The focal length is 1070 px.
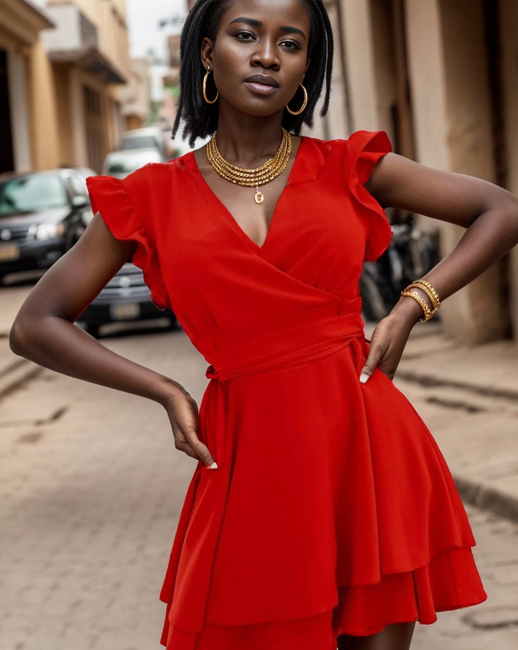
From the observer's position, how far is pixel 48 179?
17.6 meters

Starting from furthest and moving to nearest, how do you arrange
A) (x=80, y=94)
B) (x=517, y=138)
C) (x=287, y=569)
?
(x=80, y=94)
(x=517, y=138)
(x=287, y=569)

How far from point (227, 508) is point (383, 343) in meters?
0.47

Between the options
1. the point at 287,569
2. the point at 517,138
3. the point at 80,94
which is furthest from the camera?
the point at 80,94

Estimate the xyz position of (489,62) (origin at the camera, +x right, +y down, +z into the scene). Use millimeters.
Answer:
(2025, -2304, 9352)

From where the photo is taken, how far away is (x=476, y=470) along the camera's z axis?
5566 millimetres

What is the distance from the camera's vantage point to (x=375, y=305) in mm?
10906

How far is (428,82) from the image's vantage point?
9750 mm

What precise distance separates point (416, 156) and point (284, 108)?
871 cm

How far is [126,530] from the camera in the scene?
17.6ft

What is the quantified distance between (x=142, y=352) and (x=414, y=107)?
3.88 metres

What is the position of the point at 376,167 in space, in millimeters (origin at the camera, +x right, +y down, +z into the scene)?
(256, -343, 2314)

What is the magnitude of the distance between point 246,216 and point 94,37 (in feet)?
110

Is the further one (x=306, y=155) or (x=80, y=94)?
(x=80, y=94)

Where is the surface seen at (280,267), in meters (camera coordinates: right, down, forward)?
(0.04, -0.12, 2.15)

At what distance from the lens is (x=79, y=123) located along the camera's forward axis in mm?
33156

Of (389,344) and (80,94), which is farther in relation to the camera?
(80,94)

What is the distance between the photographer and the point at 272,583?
213cm

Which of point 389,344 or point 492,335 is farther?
point 492,335

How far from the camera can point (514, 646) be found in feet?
12.1

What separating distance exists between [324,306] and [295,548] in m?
0.49

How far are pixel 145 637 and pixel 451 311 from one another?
633 centimetres

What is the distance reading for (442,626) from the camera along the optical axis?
13.0ft
